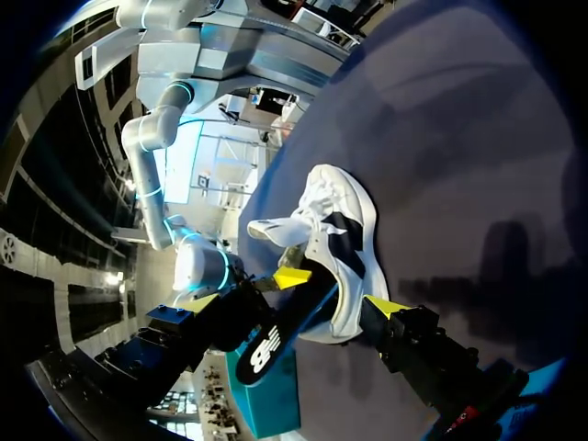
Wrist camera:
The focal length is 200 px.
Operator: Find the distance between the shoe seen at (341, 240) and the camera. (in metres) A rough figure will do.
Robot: 0.24 m.
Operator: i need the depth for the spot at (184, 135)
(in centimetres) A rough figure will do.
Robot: 181 cm.
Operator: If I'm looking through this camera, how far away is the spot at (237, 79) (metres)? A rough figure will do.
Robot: 0.60 m.
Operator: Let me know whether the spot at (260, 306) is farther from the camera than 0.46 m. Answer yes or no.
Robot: No.
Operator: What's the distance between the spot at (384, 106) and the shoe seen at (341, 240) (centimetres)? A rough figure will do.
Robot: 24 cm.
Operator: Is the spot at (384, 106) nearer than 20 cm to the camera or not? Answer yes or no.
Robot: No.
